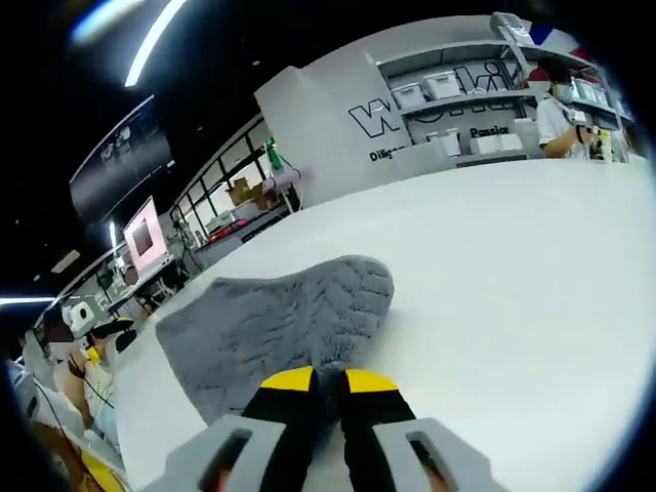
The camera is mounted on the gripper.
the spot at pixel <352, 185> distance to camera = 251.3 centimeters.
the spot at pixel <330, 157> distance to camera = 243.3 centimeters.
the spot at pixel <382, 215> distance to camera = 48.3 centimeters.
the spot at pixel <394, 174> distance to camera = 224.8 centimeters.
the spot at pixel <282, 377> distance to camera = 9.2 centimeters.
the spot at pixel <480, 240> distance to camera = 22.8 centimeters.
